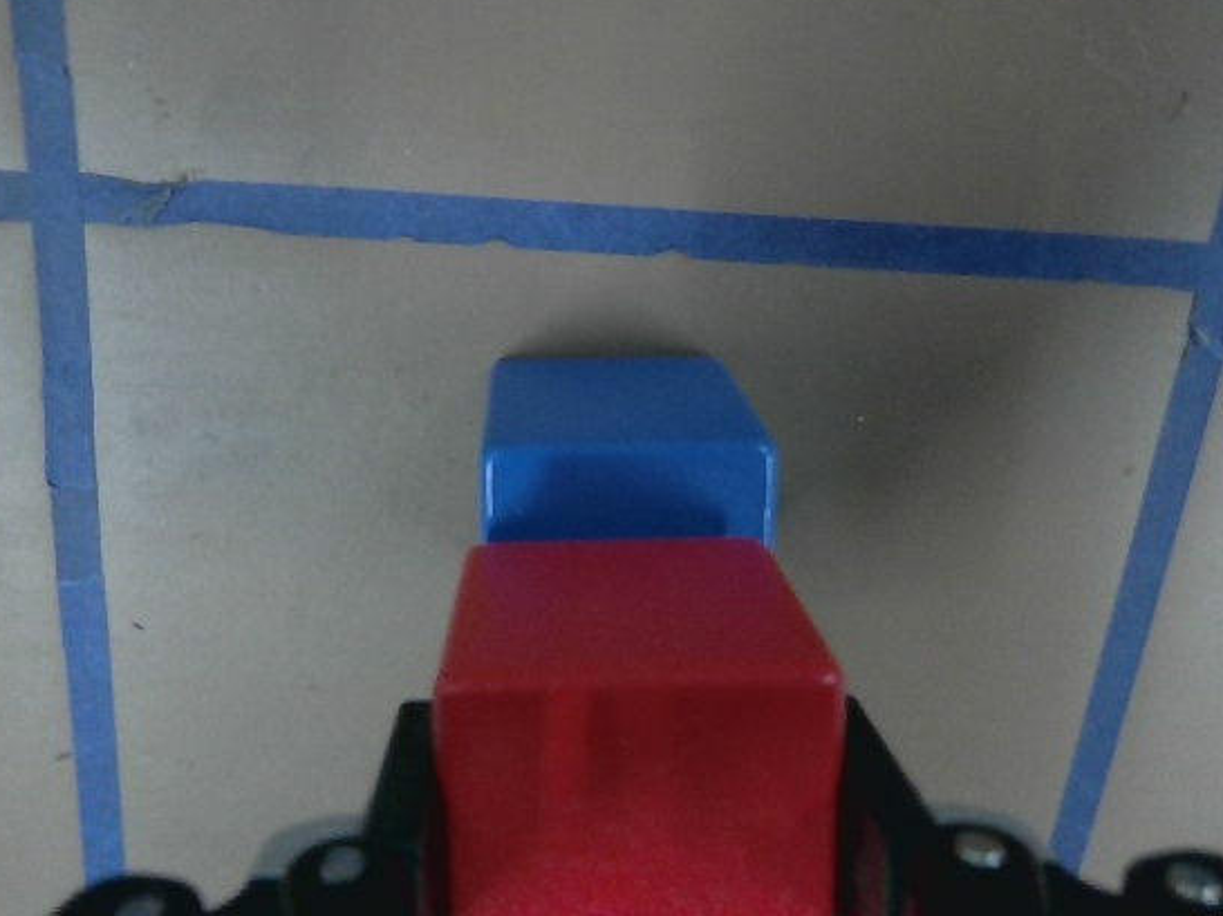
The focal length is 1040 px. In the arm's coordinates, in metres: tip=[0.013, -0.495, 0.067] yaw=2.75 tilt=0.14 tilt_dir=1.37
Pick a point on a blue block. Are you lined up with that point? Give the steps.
Blue block: pixel (646, 446)
Where the gripper would land: (625, 753)
Offset right in the picture ≈ 0.005 m
Offset up in the picture ≈ 0.042 m
Picture right, in the arm's axes = (cos(yaw), sin(yaw)) = (cos(2.75), sin(2.75)) = (-0.924, 0.382)
Picture up, in the arm's axes = (-sin(yaw), cos(yaw)) = (-0.382, -0.924)
Move = offset right × picture right + offset up × picture up = 0.005 × (-0.924, 0.382) + 0.042 × (-0.382, -0.924) = (-0.021, -0.037) m
New position = tip + move = (0.013, -0.495) + (-0.021, -0.037) = (-0.008, -0.532) m
Distance to move = √((-0.021)² + (-0.037)²) = 0.043 m
Lined up (within 0.02 m)? 0.043 ≥ 0.02, so no
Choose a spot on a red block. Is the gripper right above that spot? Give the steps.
Red block: pixel (641, 693)
Where the gripper would land: (625, 753)
Offset right in the picture ≈ -0.001 m
Offset up in the picture ≈ 0.026 m
Picture right, in the arm's axes = (cos(yaw), sin(yaw)) = (cos(2.75), sin(2.75)) = (-0.924, 0.382)
Picture up, in the arm's axes = (-sin(yaw), cos(yaw)) = (-0.382, -0.924)
Move = offset right × picture right + offset up × picture up = -0.001 × (-0.924, 0.382) + 0.026 × (-0.382, -0.924) = (-0.009, -0.024) m
New position = tip + move = (0.013, -0.495) + (-0.009, -0.024) = (0.004, -0.519) m
Distance to move = √((-0.009)² + (-0.024)²) = 0.026 m
Lined up (within 0.02 m)? 0.026 ≥ 0.02, so no
